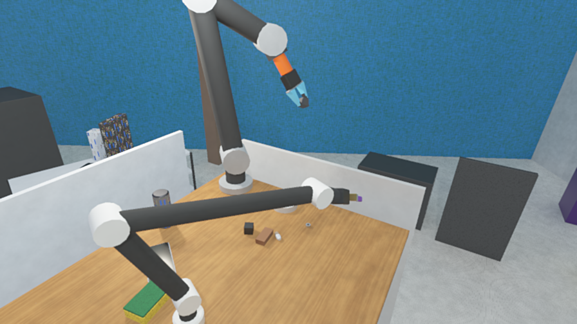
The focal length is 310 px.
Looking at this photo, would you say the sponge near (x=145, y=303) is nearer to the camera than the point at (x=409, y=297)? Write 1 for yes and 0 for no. 1
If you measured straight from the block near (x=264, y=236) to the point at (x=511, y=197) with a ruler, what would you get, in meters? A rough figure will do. around 1.8 meters
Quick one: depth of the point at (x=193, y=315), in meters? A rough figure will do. around 0.7 meters
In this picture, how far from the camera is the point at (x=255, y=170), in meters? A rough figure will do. around 1.5 meters
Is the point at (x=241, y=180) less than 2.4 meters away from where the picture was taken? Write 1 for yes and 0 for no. 1
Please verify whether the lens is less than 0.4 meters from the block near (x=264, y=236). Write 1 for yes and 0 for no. 0
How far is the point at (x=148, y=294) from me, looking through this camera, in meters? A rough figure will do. around 0.8 meters
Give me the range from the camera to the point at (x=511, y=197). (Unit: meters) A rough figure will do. around 2.0 meters
